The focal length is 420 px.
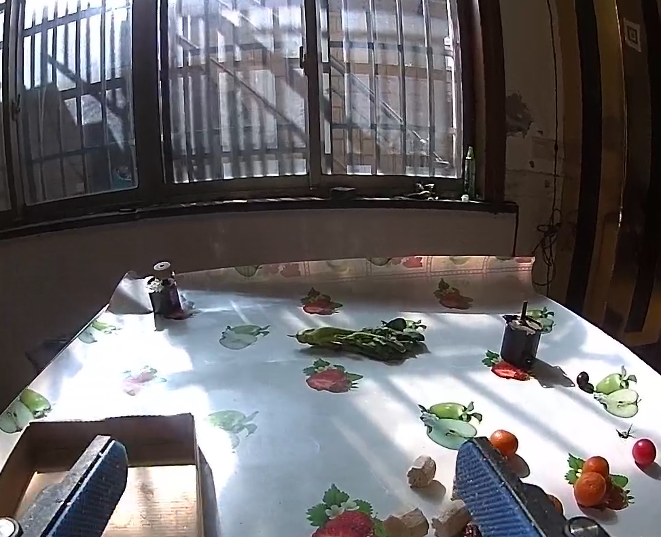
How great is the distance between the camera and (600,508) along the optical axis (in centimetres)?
29.2

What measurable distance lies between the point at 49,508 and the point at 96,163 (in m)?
1.741

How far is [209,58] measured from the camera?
4.558 ft

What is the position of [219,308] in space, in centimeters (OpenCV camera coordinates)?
(-21.0, 7.4, 77.2)

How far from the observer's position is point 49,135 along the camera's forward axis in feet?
4.577

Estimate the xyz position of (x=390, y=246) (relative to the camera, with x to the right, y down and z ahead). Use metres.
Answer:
(0.215, -0.079, 1.478)

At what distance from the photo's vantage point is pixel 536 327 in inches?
22.38

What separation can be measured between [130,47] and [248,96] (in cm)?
52.2

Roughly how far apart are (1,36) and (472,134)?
2012mm

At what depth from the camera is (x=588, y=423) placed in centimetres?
42.1

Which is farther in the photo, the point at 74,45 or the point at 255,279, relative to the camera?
the point at 74,45

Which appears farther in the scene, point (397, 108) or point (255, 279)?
point (397, 108)

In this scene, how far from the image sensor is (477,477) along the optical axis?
100mm

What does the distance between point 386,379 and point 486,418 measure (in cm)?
14.5

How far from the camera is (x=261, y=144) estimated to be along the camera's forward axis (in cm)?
150.7

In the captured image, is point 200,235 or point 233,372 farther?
point 200,235

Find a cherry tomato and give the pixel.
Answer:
[645, 452]

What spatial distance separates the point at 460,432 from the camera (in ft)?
1.394
